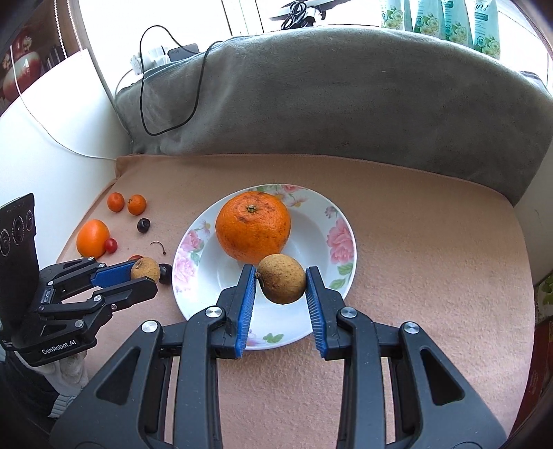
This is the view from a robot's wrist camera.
Kindly provide the distance between the point at (109, 208) and the point at (293, 198). Report lengths in mm.
about 379 millimetres
depth of the point at (241, 61)
Report lengths in mm.
about 204 millimetres
Of the point at (293, 198) and the point at (191, 100), which is a longer way from the camera?
the point at (191, 100)
Tell me how far into the scene the point at (218, 233) sits, measured from the camera. Report lengths in mm.
about 194 millimetres
distance from the point at (191, 100) to the point at (340, 86), in mm?
about 225 millimetres
